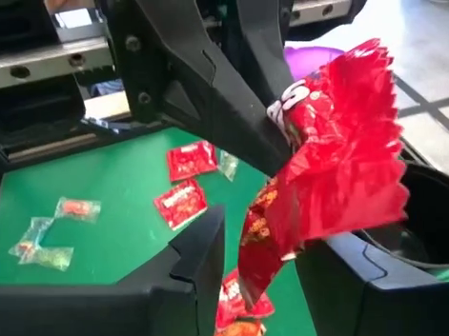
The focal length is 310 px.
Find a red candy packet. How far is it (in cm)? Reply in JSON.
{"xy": [192, 158], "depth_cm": 57.7}
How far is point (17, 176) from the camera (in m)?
0.60
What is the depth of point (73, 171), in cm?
59.4
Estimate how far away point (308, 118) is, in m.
0.08
